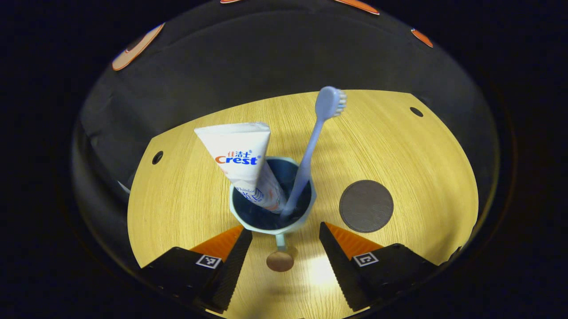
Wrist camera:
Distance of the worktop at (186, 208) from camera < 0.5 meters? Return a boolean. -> true
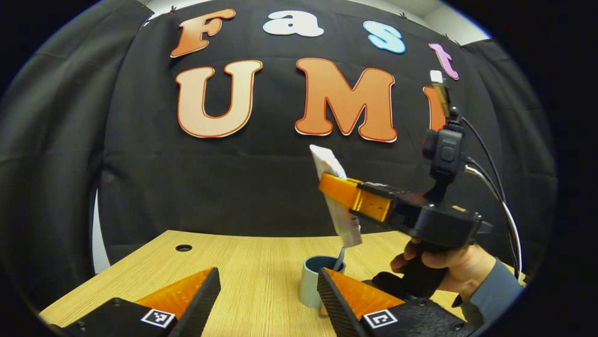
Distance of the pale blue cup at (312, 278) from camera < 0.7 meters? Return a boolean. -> true
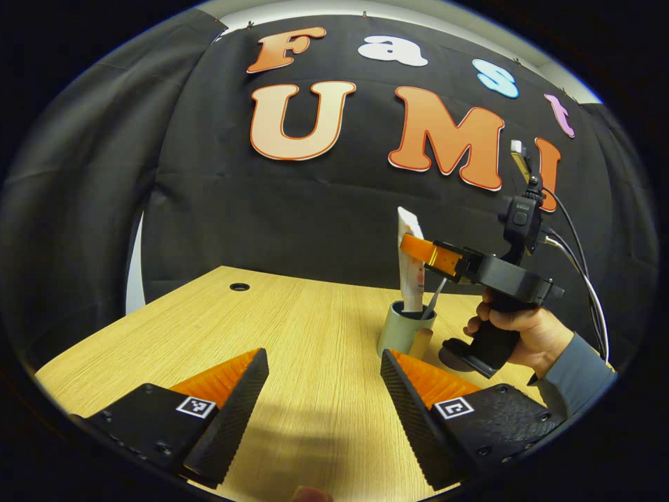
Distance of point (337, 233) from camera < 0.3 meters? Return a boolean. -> false
